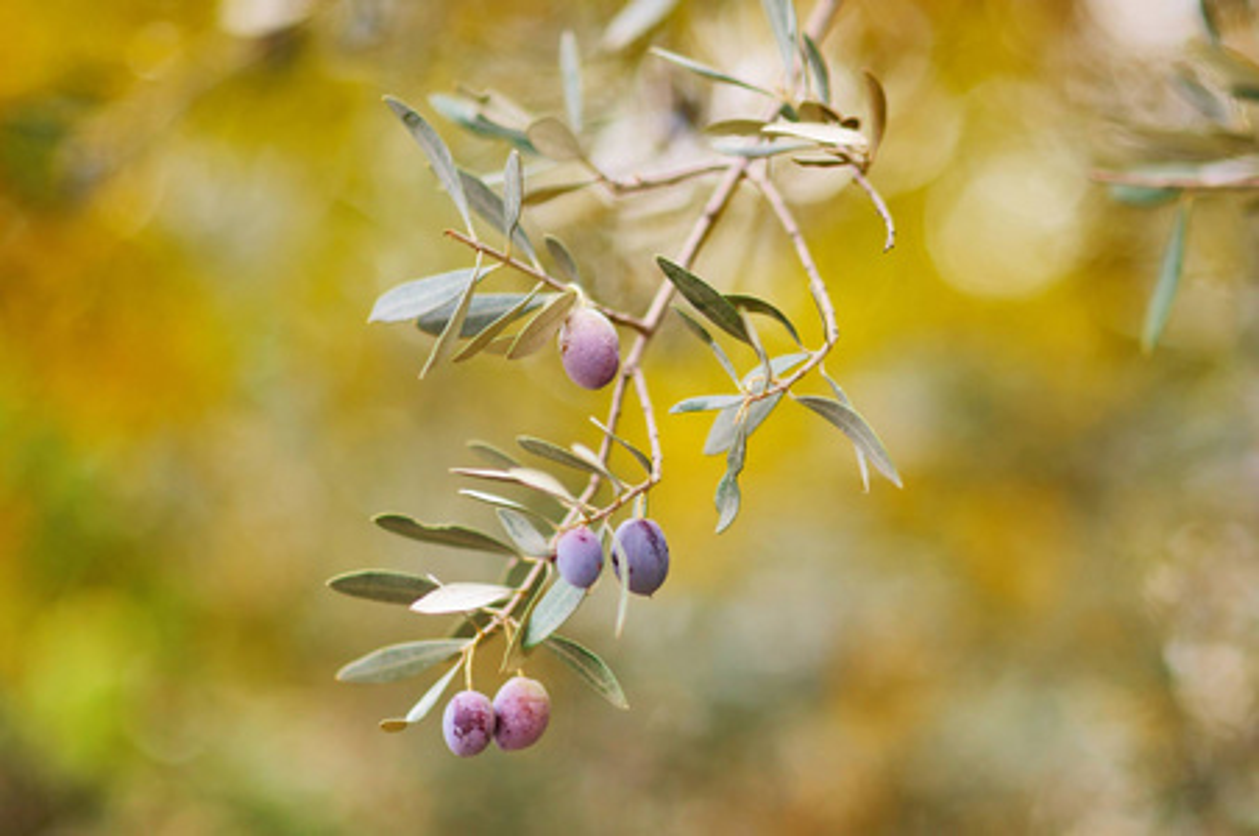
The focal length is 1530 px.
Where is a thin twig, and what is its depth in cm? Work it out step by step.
Pixel: (541, 277)
Edge pixels: (447, 229), (644, 330)
Span in pixels = √((644 − 447)² + (330 − 229)²) = 221 px
Actual span ≈ 4.9 cm
Distance = focal length × actual span / span in pixels = 1530 × 4.9 / 221 = 33.9 cm
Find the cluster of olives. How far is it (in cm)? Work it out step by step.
Pixel: (628, 547)
Edge pixels: (555, 555), (667, 555)
Span in pixels = 667 − 555 = 112 px
Actual span ≈ 2.5 cm
Distance = focal length × actual span / span in pixels = 1530 × 2.5 / 112 = 34.2 cm
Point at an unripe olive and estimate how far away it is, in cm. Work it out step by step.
Pixel: (589, 349)
Edge pixels: (583, 307), (597, 388)
Span in pixels = √((597 − 583)² + (388 − 307)²) = 82 px
Actual span ≈ 1.8 cm
Distance = focal length × actual span / span in pixels = 1530 × 1.8 / 82 = 33.6 cm
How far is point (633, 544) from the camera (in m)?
0.342
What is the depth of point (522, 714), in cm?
35.5
